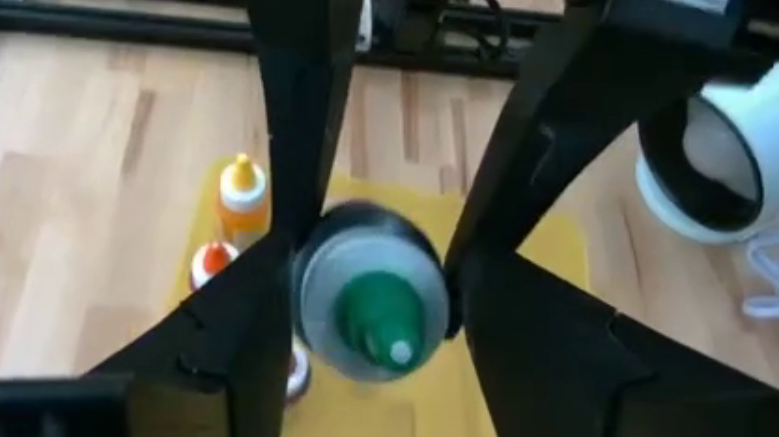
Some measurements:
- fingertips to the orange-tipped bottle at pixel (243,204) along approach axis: 22.4 centimetres
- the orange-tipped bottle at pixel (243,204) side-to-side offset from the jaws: 6.1 centimetres to the left
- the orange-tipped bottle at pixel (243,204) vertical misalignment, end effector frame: 9.2 centimetres down
